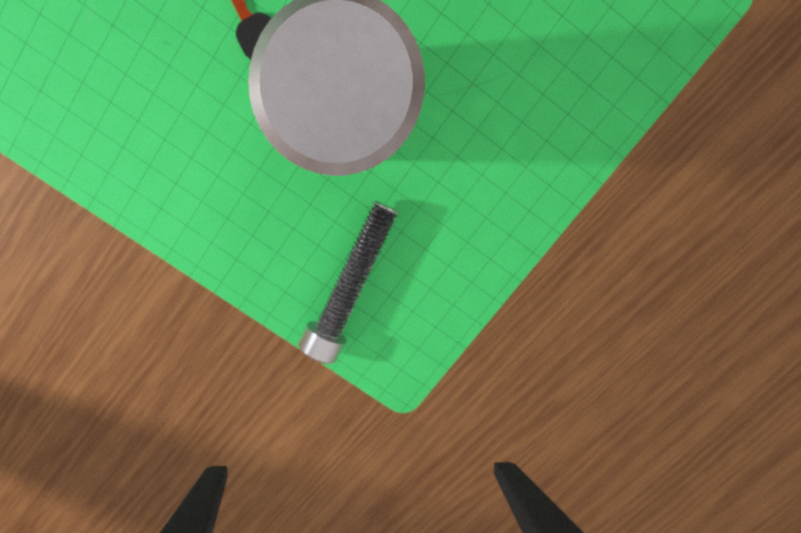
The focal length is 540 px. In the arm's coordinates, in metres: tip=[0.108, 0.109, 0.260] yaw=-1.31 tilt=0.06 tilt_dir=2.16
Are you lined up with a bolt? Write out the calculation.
Bolt: pixel (337, 310)
Going straight down, the gripper lands at: (359, 289)
Error right in the image ≈ -0.012 m
Error up in the image ≈ -0.007 m
Image right, in the arm's axes = (cos(yaw), sin(yaw)) = (cos(-1.31), sin(-1.31)) = (0.258, -0.966)
Image up, in the arm's axes = (-sin(yaw), cos(yaw)) = (0.966, 0.258)
Move = error right × image right + error up × image up = -0.012 × (0.258, -0.966) + (-0.007) × (0.966, 0.258) = (-0.010, 0.010) m
Goal = tip + move = (0.108, 0.109) + (-0.010, 0.010) = (0.098, 0.119) m
Distance to move = √((-0.010)² + 0.010²) = 0.014 m
Lined up (within 0.02 m)? 0.014 < 0.02, so yes
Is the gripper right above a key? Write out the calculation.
Key: pixel (249, 27)
Going straight down, the gripper lands at: (359, 289)
Error right in the image ≈ -0.057 m
Error up in the image ≈ 0.138 m
Image right, in the arm's axes = (cos(yaw), sin(yaw)) = (cos(-1.31), sin(-1.31)) = (0.258, -0.966)
Image up, in the arm's axes = (-sin(yaw), cos(yaw)) = (0.966, 0.258)
Move = error right × image right + error up × image up = -0.057 × (0.258, -0.966) + 0.138 × (0.966, 0.258) = (0.119, 0.091) m
Goal = tip + move = (0.108, 0.109) + (0.119, 0.091) = (0.227, 0.200) m
Distance to move = √(0.119² + 0.091²) = 0.150 m
Lined up (within 0.02 m)? 0.150 ≥ 0.02, so no
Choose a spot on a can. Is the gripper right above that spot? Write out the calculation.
Can: pixel (336, 84)
Going straight down, the gripper lands at: (359, 289)
Error right in the image ≈ -0.009 m
Error up in the image ≈ 0.100 m
Image right, in the arm's axes = (cos(yaw), sin(yaw)) = (cos(-1.31), sin(-1.31)) = (0.258, -0.966)
Image up, in the arm's axes = (-sin(yaw), cos(yaw)) = (0.966, 0.258)
Move = error right × image right + error up × image up = -0.009 × (0.258, -0.966) + 0.100 × (0.966, 0.258) = (0.094, 0.034) m
Goal = tip + move = (0.108, 0.109) + (0.094, 0.034) = (0.202, 0.143) m
Distance to move = √(0.094² + 0.034²) = 0.100 m
Lined up (within 0.02 m)? 0.100 ≥ 0.02, so no
